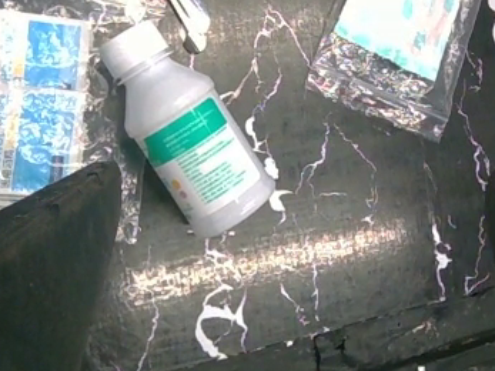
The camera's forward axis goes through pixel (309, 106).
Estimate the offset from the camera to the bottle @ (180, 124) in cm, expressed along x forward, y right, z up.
[27.1, -5.7, -0.8]
